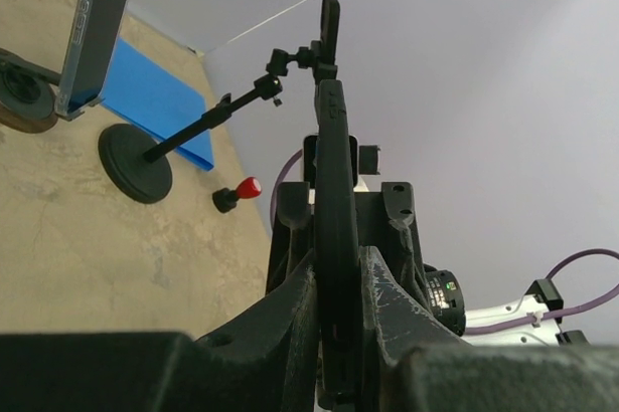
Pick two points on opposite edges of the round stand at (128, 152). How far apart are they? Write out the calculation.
Real span ≈ 10.8 cm
Edges: (111, 126), (159, 200)
Apparent span = sqrt((159 - 111)^2 + (200 - 126)^2) = 88 px
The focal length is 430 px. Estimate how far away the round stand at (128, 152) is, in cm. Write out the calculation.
Distance from the camera = focal length * real span / apparent span = 430 * 10.8 / 88 = 52.8 cm
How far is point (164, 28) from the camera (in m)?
0.841
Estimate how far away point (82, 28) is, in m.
0.370
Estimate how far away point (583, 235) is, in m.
0.793
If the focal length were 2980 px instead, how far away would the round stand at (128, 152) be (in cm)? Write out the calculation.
Distance from the camera = focal length * real span / apparent span = 2980 * 10.8 / 88 = 365.7 cm
